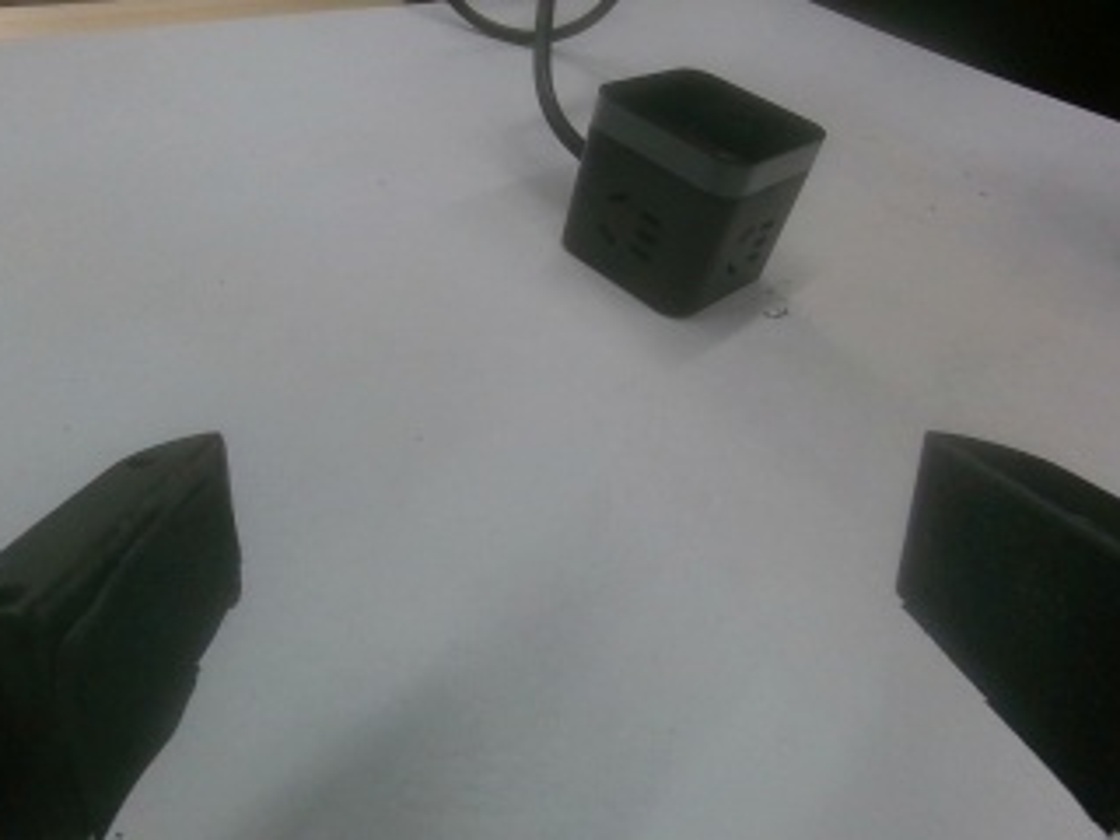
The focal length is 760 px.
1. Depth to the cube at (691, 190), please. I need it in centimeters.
It's roughly 22.7 cm from the lens.
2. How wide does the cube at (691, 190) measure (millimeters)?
Roughly 74 mm.
